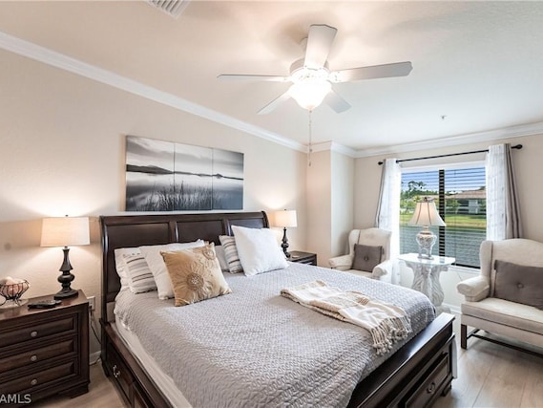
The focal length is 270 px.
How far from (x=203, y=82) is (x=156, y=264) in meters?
1.67

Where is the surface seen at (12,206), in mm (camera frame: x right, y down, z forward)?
(-1928, 22, 2009)

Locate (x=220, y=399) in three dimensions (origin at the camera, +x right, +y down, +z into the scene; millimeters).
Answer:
(-196, 754, 1047)

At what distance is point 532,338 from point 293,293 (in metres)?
2.27

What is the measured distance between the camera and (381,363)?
4.97ft

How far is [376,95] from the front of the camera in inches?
106

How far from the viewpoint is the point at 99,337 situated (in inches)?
95.1

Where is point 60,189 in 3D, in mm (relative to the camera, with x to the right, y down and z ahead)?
(-1736, -117, 2222)

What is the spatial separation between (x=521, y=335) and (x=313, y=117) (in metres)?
3.01

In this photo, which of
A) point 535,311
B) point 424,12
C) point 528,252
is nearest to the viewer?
point 424,12

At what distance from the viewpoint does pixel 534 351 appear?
277cm

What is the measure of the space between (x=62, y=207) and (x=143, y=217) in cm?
63

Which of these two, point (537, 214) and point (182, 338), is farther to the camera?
point (537, 214)

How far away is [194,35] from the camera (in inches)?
73.4

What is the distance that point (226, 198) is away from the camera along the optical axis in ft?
11.2

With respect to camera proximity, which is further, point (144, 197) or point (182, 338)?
point (144, 197)

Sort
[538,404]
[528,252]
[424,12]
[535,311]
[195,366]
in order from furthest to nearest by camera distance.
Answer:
[528,252] → [535,311] → [538,404] → [424,12] → [195,366]

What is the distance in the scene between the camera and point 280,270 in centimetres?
285

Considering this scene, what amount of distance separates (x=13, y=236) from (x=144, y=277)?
986mm

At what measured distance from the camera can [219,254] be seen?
2.85 metres

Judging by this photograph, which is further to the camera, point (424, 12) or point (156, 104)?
point (156, 104)

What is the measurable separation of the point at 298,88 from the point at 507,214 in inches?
131

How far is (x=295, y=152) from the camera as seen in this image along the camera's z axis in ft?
14.9
